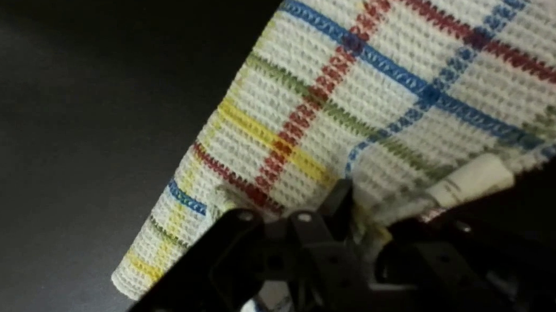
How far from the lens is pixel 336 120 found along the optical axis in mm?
172

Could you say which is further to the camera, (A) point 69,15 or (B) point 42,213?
(B) point 42,213

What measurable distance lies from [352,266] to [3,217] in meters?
0.36

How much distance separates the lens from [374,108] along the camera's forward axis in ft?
0.54

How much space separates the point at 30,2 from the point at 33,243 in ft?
0.64

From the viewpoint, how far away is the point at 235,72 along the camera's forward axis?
0.761ft

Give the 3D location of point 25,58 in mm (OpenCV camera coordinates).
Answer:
(-199, -77, 312)

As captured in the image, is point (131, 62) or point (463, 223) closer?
point (463, 223)

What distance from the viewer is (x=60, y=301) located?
321 mm

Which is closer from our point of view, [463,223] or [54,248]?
[463,223]

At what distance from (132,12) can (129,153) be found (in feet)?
0.31

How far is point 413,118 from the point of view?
16.2 centimetres

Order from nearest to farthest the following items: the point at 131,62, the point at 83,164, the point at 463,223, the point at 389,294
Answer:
the point at 389,294 → the point at 463,223 → the point at 131,62 → the point at 83,164

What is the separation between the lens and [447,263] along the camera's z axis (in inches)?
3.78

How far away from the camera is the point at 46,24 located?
0.30 meters

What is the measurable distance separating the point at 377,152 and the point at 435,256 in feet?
0.24

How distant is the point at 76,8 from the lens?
284 millimetres

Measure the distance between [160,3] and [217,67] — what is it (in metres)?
0.06

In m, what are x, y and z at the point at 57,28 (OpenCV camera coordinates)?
(-0.164, -0.094, 0.294)

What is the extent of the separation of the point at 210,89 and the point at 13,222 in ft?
0.77

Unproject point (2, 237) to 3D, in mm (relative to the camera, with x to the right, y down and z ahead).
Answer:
(-245, 73, 349)

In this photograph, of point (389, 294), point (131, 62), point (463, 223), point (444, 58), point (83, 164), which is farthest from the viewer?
point (83, 164)

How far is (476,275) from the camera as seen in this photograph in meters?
0.09
